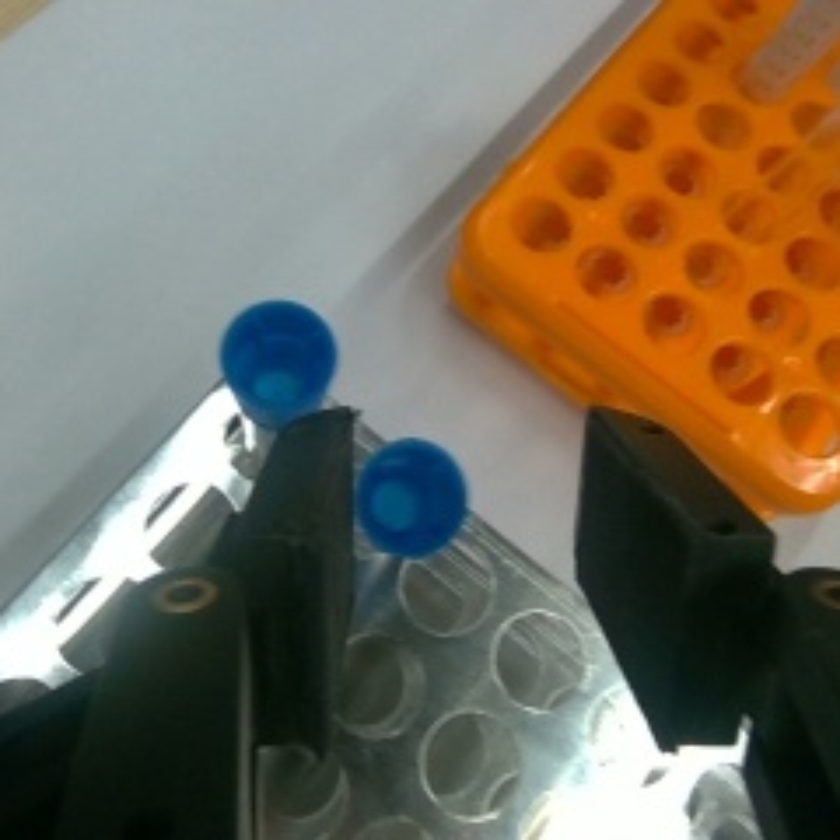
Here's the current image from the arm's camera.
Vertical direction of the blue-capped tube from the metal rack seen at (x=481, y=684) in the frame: up
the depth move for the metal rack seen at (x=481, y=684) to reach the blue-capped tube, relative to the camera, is closer
